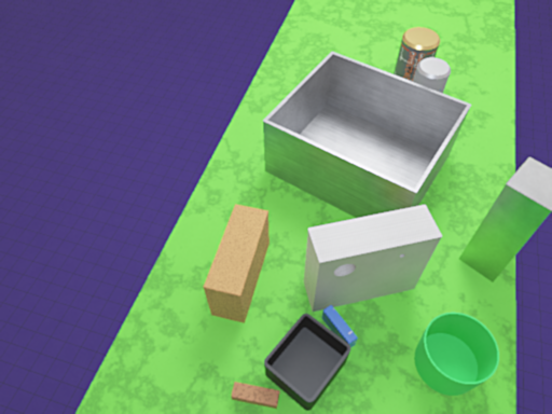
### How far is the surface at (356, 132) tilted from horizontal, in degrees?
0 degrees.

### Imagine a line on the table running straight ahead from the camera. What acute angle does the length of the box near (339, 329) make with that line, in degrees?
33 degrees.

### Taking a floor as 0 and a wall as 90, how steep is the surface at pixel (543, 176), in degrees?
0 degrees.

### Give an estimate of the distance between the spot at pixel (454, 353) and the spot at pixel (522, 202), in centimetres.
21 cm.

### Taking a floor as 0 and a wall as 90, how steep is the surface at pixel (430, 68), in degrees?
2 degrees.

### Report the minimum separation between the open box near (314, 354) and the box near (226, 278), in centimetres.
6 cm.

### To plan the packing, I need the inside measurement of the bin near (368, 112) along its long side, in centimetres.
24 cm.

